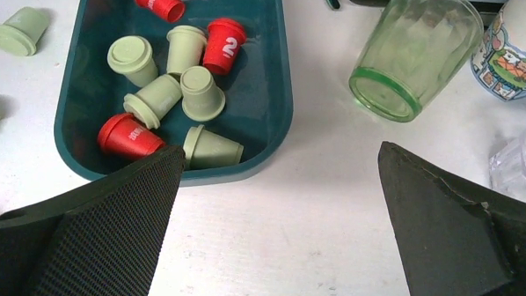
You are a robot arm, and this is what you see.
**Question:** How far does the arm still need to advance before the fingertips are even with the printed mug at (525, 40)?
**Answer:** 0.125 metres.

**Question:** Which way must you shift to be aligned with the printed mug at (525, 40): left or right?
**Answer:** Right.

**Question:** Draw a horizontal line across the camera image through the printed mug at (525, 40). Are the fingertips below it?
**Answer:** Yes.

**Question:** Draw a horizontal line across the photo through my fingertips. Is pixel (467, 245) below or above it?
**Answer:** Below.

